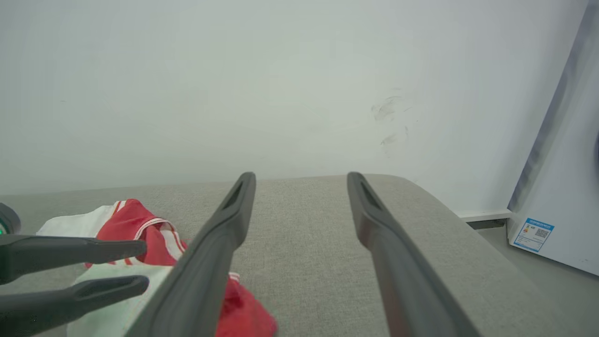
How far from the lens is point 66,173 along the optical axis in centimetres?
61.0

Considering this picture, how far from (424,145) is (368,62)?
0.990ft

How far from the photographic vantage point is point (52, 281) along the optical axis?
23.9cm

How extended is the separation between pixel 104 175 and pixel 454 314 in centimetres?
81.1

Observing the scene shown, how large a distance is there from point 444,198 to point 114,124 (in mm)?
1008

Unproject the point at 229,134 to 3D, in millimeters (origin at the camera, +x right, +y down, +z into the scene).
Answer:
(-184, -85, 609)

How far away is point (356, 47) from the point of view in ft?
1.81

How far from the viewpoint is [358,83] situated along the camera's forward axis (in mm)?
588

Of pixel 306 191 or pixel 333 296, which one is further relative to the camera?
pixel 306 191

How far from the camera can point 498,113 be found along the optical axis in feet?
2.16

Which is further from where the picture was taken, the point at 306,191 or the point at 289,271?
the point at 306,191

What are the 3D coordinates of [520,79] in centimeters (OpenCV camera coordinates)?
(63.1, -24.6, 62.1)

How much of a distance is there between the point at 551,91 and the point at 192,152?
106.6 cm

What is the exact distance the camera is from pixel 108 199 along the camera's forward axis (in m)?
0.41

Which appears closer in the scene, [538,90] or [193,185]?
[193,185]

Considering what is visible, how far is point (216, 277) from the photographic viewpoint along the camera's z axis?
68mm

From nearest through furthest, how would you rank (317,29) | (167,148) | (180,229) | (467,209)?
(180,229)
(317,29)
(167,148)
(467,209)

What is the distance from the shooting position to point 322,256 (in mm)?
283

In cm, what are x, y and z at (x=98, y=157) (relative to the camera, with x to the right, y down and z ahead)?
(-53.9, -2.4, 60.0)

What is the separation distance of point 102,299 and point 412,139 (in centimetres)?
72.0

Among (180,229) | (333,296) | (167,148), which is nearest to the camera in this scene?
(333,296)

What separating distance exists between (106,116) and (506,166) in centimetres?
119.9

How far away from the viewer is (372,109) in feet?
2.03
